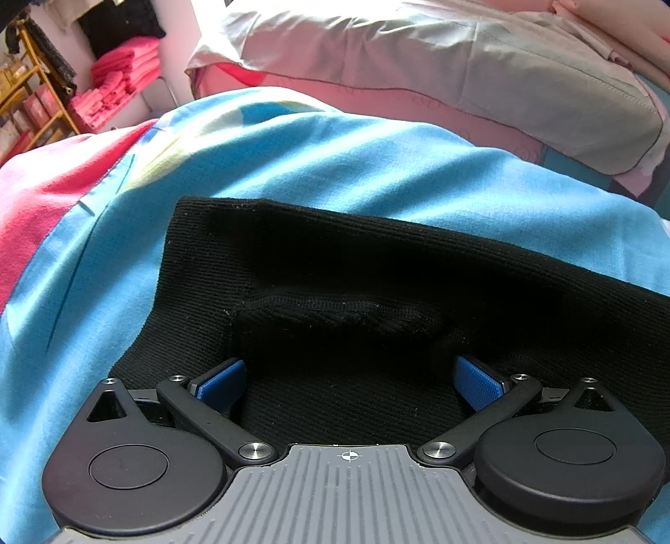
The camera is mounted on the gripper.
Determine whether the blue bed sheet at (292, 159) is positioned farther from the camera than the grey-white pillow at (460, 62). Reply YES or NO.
NO

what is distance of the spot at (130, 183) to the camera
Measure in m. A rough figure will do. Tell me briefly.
The z-distance from the camera to the spot at (130, 183) is 0.18 metres.

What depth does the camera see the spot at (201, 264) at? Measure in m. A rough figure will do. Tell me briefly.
The range from the camera to the spot at (201, 264) is 0.16 metres.

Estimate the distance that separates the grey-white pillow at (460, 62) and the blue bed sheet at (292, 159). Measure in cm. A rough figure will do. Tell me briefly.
Straight-line distance, the grey-white pillow at (460, 62) to the blue bed sheet at (292, 159): 47 centimetres.

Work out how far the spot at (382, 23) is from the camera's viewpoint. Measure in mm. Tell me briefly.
From the lens, the spot at (382, 23) is about 447 millimetres away.

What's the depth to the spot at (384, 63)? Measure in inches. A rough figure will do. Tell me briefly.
Looking through the camera, the spot at (384, 63) is about 19 inches away.

